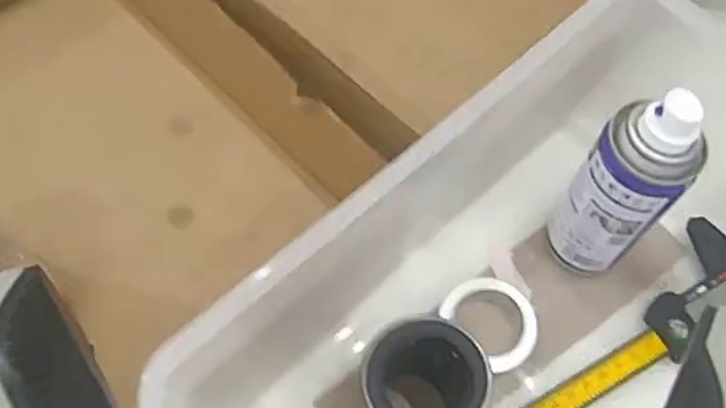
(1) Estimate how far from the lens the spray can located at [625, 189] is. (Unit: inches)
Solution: 10.4 in
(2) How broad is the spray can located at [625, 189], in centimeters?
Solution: 4.1 cm
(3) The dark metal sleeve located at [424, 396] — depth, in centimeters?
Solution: 27.1 cm
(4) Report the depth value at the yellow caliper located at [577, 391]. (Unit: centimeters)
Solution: 30.7 cm
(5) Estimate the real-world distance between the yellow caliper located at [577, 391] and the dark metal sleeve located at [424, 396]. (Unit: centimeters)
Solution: 8.5 cm
